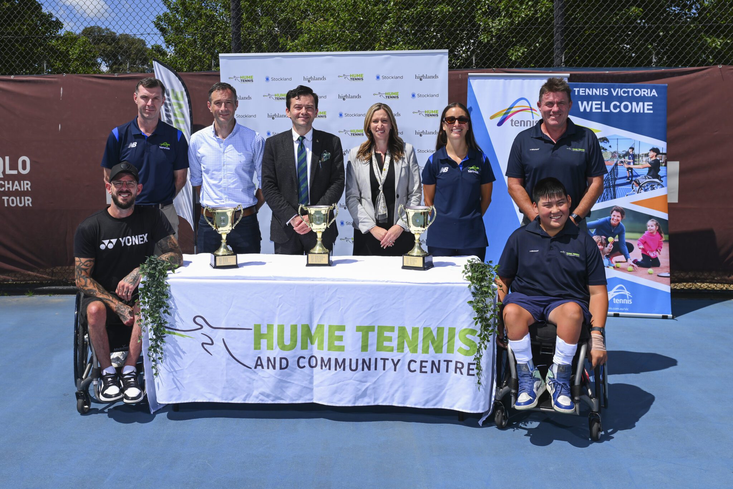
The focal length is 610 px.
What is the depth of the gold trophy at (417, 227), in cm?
346.3
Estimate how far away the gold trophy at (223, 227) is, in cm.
357.6
